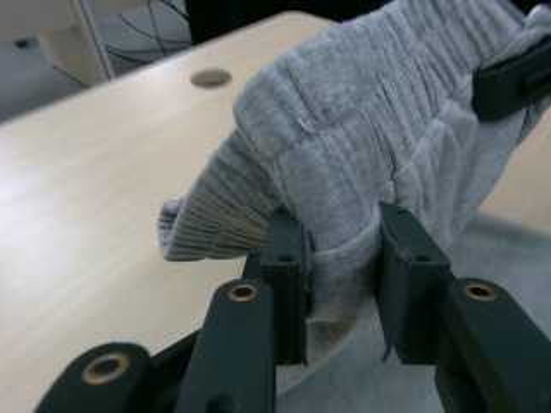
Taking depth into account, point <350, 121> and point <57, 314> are 23 centimeters apart.
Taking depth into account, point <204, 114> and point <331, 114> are 33 centimeters apart.
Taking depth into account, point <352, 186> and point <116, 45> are 202 centimeters apart.
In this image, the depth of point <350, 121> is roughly 10 centimeters.
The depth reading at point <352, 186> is 9 centimeters.
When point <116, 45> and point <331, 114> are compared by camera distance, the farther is point <116, 45>.
